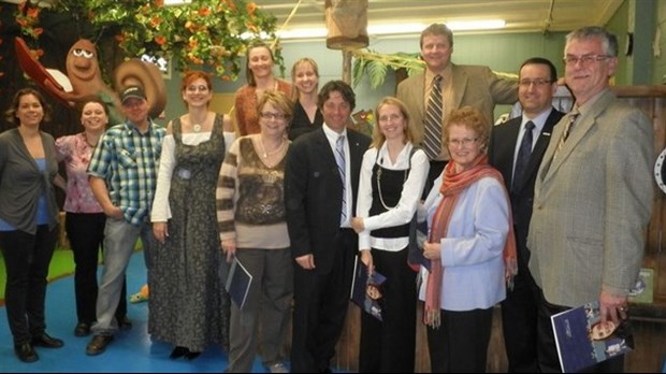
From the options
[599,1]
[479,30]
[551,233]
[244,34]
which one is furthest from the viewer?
[479,30]

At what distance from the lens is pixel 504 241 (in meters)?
2.14

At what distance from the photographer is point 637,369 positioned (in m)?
2.66

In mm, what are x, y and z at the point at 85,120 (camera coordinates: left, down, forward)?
(1568, -418, 3551)

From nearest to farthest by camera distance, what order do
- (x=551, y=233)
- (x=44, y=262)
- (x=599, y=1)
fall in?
1. (x=551, y=233)
2. (x=44, y=262)
3. (x=599, y=1)

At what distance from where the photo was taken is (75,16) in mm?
4688

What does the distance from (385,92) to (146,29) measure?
21.9 ft

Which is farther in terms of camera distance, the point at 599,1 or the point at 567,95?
the point at 599,1

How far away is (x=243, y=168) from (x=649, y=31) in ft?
15.2

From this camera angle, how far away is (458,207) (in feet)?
7.21

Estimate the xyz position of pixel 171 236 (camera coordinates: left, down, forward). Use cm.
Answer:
(91, 28, 316)

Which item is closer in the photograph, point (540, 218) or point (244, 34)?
point (540, 218)

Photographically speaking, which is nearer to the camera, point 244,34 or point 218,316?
point 218,316

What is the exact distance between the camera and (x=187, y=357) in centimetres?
321

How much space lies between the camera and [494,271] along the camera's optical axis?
219cm

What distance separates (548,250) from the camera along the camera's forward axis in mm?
2033

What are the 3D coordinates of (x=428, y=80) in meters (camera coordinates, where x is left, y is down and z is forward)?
(-0.49, -0.55, 2.90)

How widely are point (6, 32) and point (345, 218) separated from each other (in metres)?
5.60

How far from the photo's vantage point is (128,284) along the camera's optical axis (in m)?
4.91

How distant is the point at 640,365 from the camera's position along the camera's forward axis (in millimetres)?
2738

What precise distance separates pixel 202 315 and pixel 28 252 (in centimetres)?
104

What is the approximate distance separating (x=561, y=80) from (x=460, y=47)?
7960mm

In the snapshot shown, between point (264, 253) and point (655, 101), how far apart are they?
2000 mm
